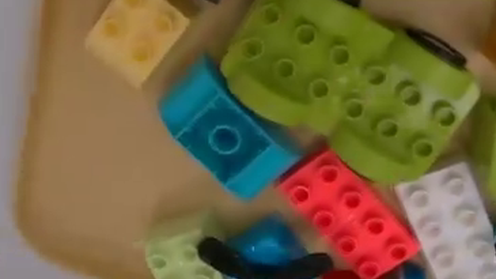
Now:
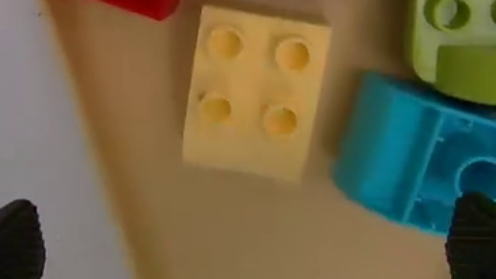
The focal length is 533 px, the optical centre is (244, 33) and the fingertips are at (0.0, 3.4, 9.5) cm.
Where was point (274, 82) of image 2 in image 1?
[147, 31]
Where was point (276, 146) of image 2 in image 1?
[133, 64]
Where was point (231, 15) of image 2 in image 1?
out of view
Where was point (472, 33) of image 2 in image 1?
[254, 63]
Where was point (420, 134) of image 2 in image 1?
[205, 98]
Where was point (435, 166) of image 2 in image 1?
[206, 119]
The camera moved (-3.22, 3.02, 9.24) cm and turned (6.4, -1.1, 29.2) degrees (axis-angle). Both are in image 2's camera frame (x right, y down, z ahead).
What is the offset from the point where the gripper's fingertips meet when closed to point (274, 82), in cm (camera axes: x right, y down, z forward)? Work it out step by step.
In image 1: (147, 31)
Lens distortion: small
With the camera's turn undone = (147, 31) rotated by (-6.4, 1.1, -29.2) degrees = (182, 134)
Disparity in x = 182 - 274 = -92 px
Pixels from centre = 182 - 244 = -62 px
Depth = (focal length * move right - pixels from centre * move ahead) / disparity = (533 * (-3.22) - (-62) * 9.24) / (-92) = (-1716.26 - (-572.88)) / (-92) = -1143.38 / (-92) = 12.4 cm
Right of the camera = (x - centre x) * depth / focal length = (274 - 244) * 12.4 / 533 = 0.7 cm
Down from the camera = (y - centre y) * depth / focal length = (82 - 33) * 12.4 / 533 = 1.1 cm
Offset = (right, down, depth) - fingertips = (0.7, 1.1, 12.4) - (0.0, 3.4, 9.5) = (0.7, -2.3, 2.9) cm
Is that point where the fingertips would close? no
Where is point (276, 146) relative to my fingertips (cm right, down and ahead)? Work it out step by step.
In image 1: (133, 64)
Lens distortion: small
With the camera's turn undone = (133, 64) rotated by (-6.4, 1.1, -29.2) degrees = (186, 170)
Disparity in x = 186 - 276 = -90 px
Pixels from centre = 186 - 244 = -58 px
Depth = (focal length * move right - pixels from centre * move ahead) / disparity = (533 * (-3.22) - (-58) * 9.24) / (-90) = (-1716.26 - (-535.92)) / (-90) = -1180.34 / (-90) = 13.1 cm
Right of the camera = (x - centre x) * depth / focal length = (276 - 244) * 13.1 / 533 = 0.8 cm
Down from the camera = (y - centre y) * depth / focal length = (146 - 33) * 13.1 / 533 = 2.8 cm
Offset = (right, down, depth) - fingertips = (0.8, 2.8, 13.1) - (0.0, 3.4, 9.5) = (0.8, -0.6, 3.6) cm
Is that point where the fingertips would close? no
